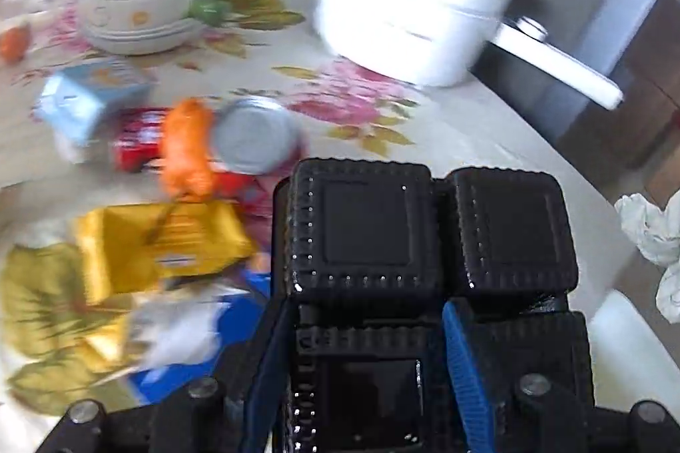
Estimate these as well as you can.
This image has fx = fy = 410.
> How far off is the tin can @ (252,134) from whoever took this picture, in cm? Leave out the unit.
22.9
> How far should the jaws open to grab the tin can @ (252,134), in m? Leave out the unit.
0.054
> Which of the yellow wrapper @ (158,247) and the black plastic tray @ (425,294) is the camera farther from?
yellow wrapper
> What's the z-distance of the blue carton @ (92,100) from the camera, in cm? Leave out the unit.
20.8
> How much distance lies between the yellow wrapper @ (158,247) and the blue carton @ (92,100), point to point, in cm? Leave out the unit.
10.3
